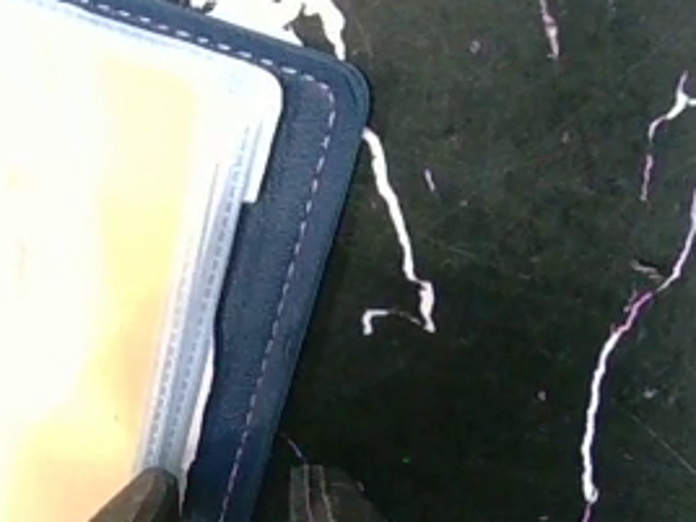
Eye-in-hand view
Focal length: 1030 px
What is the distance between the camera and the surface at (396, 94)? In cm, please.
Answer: 12.9 centimetres
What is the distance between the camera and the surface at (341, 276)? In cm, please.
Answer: 13.8 centimetres
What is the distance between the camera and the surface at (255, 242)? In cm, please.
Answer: 13.7 centimetres
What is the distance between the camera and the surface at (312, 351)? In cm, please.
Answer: 14.3 centimetres
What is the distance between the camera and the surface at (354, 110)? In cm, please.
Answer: 13.1 centimetres
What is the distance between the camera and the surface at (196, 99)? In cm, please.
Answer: 13.1 centimetres
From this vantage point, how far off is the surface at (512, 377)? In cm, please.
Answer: 13.5 centimetres
